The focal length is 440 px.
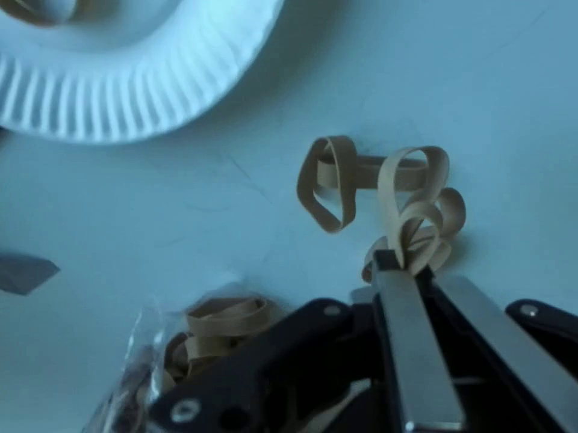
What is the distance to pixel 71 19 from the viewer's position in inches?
8.39

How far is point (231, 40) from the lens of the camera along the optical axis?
199 millimetres

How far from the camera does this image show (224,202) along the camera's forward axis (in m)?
0.262

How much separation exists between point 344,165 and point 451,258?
0.099m

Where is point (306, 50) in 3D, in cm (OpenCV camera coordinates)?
(0.8, -7.8, 20.6)

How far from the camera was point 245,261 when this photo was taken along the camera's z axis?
0.930 feet

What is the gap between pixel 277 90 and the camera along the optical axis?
219mm

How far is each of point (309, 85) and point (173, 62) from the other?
0.065m

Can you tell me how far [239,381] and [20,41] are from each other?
21.4 centimetres

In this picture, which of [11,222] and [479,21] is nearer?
[479,21]

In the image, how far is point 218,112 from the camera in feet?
0.756

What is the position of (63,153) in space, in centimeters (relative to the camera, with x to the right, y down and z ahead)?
(-12.7, -3.6, 26.1)

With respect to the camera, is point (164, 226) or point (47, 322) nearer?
point (164, 226)

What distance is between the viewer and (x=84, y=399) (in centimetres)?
39.1

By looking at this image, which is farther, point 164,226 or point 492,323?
point 164,226

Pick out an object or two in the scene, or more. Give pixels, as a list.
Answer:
- looped rubber band (392,222)

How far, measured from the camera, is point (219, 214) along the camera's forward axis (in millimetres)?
267

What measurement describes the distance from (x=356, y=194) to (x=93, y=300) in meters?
0.206
